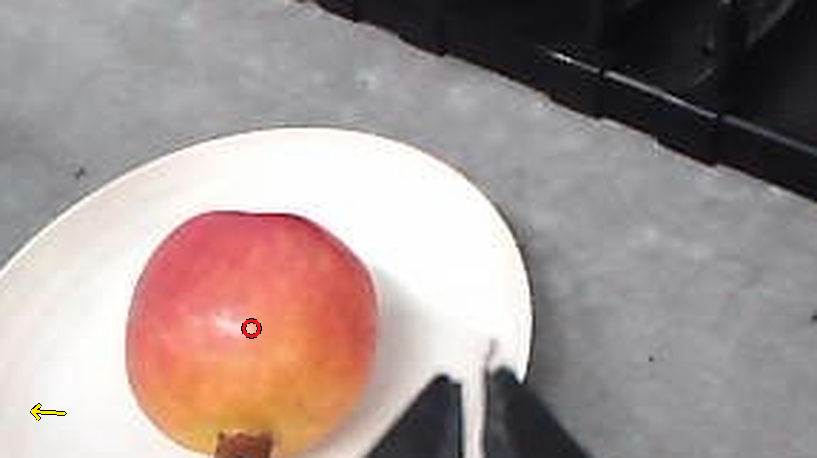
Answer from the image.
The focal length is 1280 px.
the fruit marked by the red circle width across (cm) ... 7.9
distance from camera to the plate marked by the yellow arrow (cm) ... 43.7
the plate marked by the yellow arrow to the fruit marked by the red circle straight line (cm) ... 10.5
